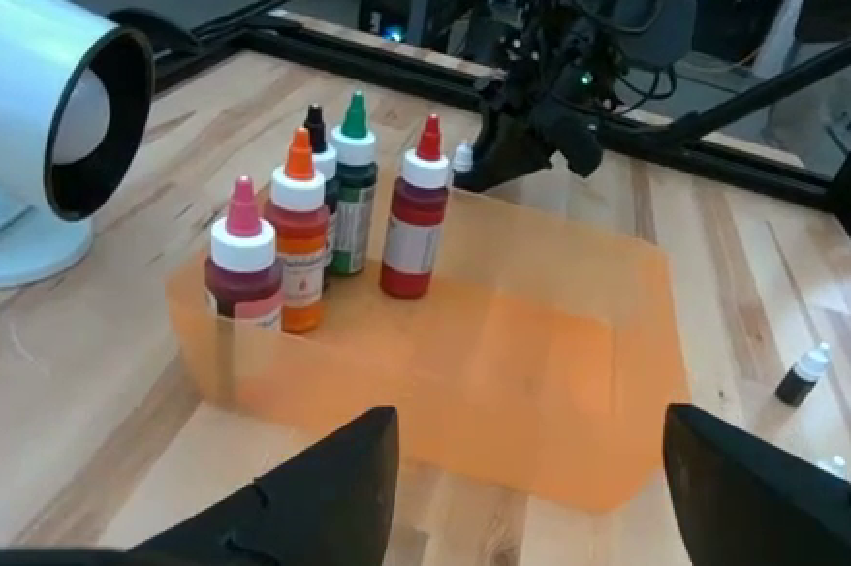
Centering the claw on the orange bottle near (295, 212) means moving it 0.105 metres to the left and 0.001 metres up.
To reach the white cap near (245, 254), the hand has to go left.
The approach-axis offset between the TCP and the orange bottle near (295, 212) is 0.227 metres.
